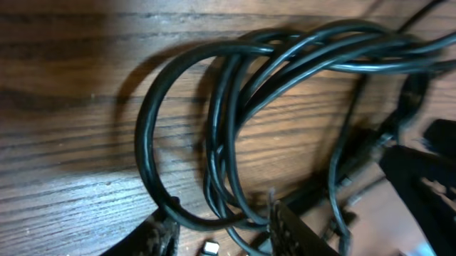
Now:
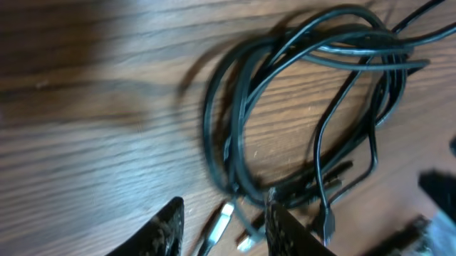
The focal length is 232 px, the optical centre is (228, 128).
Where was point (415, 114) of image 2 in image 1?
hidden
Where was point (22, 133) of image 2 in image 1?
out of view
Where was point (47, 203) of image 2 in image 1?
out of view
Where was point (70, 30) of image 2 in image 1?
out of view
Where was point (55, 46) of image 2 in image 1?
out of view
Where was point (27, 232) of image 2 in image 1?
out of view
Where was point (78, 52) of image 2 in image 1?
out of view
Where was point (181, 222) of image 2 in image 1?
on the gripper
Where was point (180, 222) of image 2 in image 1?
on the gripper
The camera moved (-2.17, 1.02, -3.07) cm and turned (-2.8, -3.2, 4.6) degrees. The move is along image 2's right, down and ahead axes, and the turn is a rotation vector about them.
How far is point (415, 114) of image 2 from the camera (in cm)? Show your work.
Same point in image 1: hidden, so can't triangulate
Depth ~ 24.0 cm
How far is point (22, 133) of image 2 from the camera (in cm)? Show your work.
Same point in image 1: out of view, so can't triangulate
Depth ~ 8.8 cm
